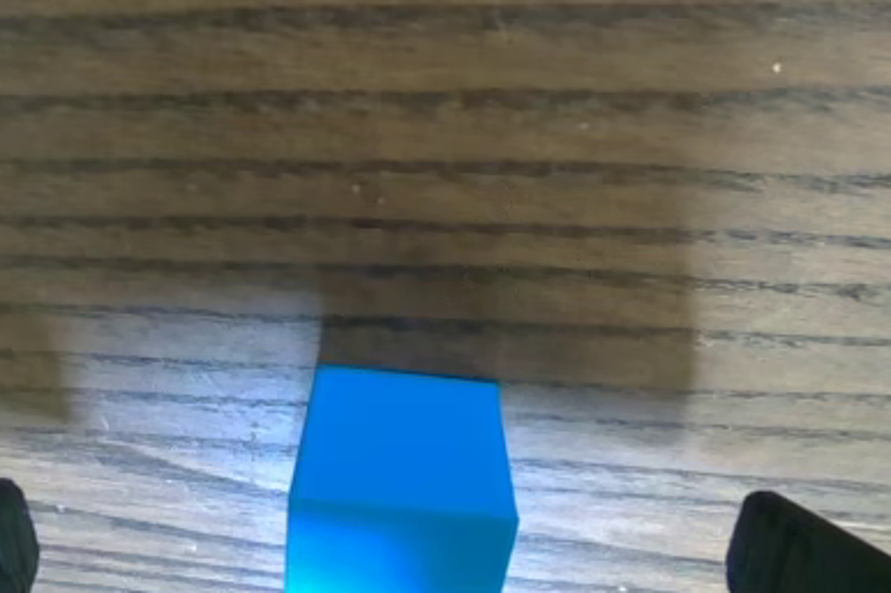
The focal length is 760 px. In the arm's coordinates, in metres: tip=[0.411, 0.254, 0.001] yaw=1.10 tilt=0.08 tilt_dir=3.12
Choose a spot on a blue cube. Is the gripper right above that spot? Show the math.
Blue cube: at (400, 513)
Going straight down, the gripper lands at: (379, 525)
Gap right in the image ≈ 0.002 m
Gap up in the image ≈ 0.011 m
Image right, in the arm's axes = (cos(yaw), sin(yaw)) = (cos(1.10), sin(1.10)) = (0.454, 0.891)
Image up, in the arm's axes = (-sin(yaw), cos(yaw)) = (-0.891, 0.454)
Move = gap right * image right + gap up * image up = 0.002 * (0.454, 0.891) + 0.011 * (-0.891, 0.454) = (-0.009, 0.007) m
New position = tip + move = (0.411, 0.254) + (-0.009, 0.007) = (0.402, 0.261) m
Distance to move = sqrt((-0.009)^2 + 0.007^2) = 0.011 m
Lined up (within 0.02 m)? 0.011 < 0.02, so yes
